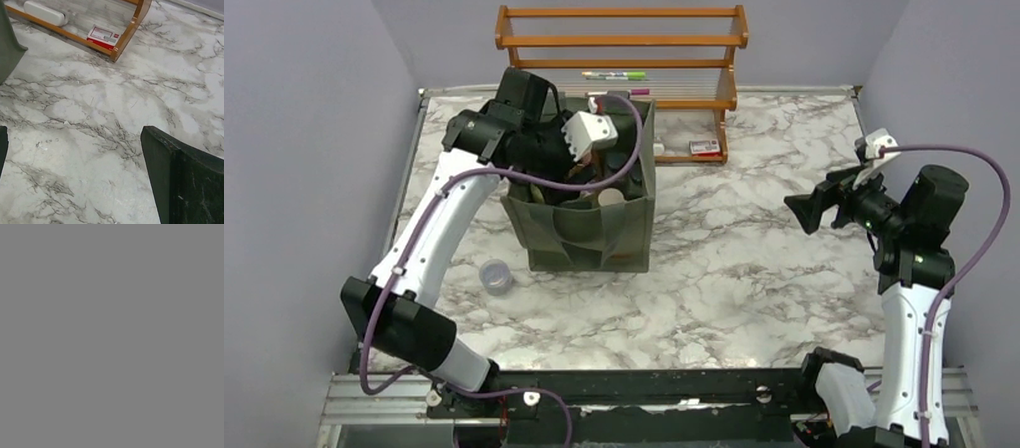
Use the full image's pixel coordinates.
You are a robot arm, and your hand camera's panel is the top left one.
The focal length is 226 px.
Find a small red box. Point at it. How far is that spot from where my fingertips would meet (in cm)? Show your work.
Where the fingertips would meet: pixel (74, 129), depth ≈ 14.9 cm
Small red box: pixel (101, 36), depth ≈ 49.2 cm
Ahead = object depth − fingertip depth = 49.2 − 14.9 = 34.3 cm
Right of the fingertips ≈ 4.3 cm
Down from the fingertips ≈ -16.2 cm
Distance = √(ahead² + right² + down²) = √(34.3² + 4.3² + (-16.2)²) = 38.2 cm
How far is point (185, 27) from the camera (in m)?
0.525
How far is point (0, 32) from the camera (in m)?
0.405
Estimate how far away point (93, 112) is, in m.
0.438
